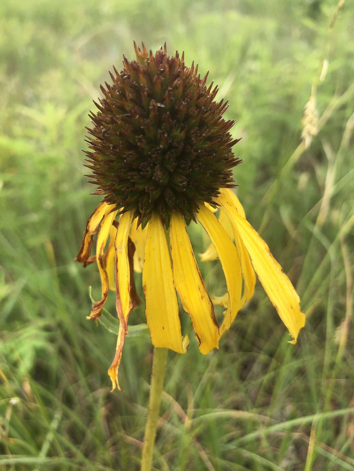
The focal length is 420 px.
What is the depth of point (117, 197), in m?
0.080
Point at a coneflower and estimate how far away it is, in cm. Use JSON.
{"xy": [163, 198], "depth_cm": 7.9}
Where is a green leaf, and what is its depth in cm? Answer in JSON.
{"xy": [115, 322], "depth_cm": 8.3}
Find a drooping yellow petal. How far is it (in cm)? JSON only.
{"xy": [121, 291], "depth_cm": 7.7}
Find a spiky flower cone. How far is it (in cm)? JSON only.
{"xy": [159, 139], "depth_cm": 7.8}
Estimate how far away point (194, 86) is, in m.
0.082
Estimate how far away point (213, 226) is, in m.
0.080
